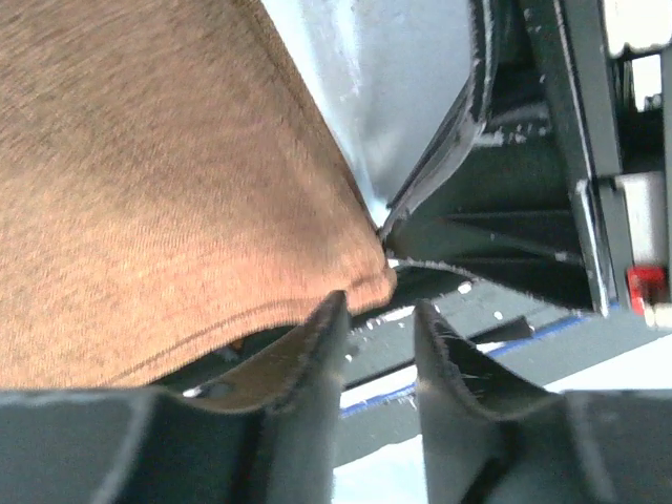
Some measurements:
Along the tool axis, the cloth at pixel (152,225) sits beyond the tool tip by 0.9 inches.
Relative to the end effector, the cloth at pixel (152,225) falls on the left.
